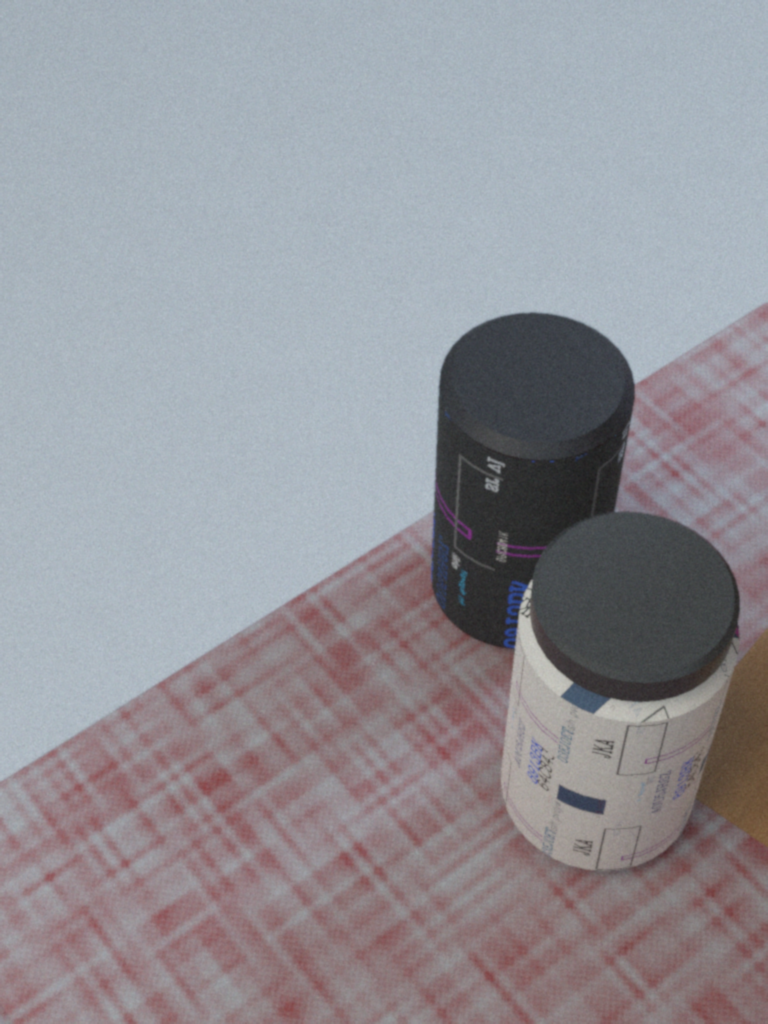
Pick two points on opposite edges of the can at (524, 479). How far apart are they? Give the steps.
True size ≈ 6.4 cm
Edges: (435, 476), (619, 484)
Size in the image = √((619 - 435)² + (484 - 476)²) = 184 px
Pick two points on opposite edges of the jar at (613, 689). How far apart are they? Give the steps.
True size ≈ 6.7 cm
Edges: (514, 660), (717, 721)
Size in the image = √((717 - 514)² + (721 - 660)²) = 212 px
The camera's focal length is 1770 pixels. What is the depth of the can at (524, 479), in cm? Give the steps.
Distance from the camera = focal length × true size / size in the image = 1770 × 6.4 / 184 = 61.6 cm
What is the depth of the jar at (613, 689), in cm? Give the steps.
Distance from the camera = focal length × true size / size in the image = 1770 × 6.7 / 212 = 55.9 cm
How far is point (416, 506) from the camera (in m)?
1.90
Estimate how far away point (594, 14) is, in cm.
241.0
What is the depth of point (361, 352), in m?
2.04
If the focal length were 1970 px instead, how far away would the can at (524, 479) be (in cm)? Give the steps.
Distance from the camera = focal length × true size / size in the image = 1970 × 6.4 / 184 = 68.5 cm
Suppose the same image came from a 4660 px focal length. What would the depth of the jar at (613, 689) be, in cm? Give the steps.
Distance from the camera = focal length × true size / size in the image = 4660 × 6.7 / 212 = 147.3 cm
